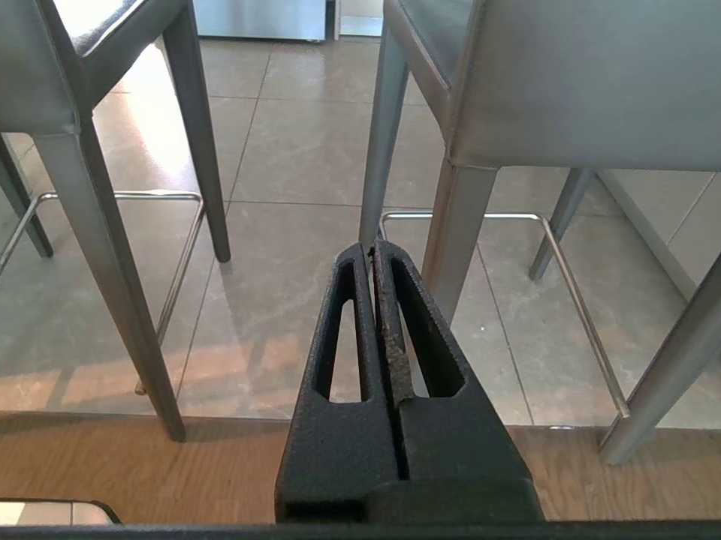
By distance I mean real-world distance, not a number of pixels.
the spot at (704, 46) → the spot at (560, 373) length ... 66.7 centimeters.
closer: the spot at (8, 286) or the spot at (72, 496) ... The spot at (72, 496).
depth gap the spot at (560, 373) vs the spot at (385, 93) ... 15.5 centimeters.
camera proximity the spot at (679, 242) vs the spot at (704, 46) ... The spot at (704, 46).
lens-to-spot at (648, 202) distance ... 109.6 centimeters.
point-to-point distance the spot at (72, 496)–the spot at (648, 202) ... 122.7 centimeters.
direct distance the spot at (8, 286)–the spot at (679, 242) ... 135.3 centimeters.
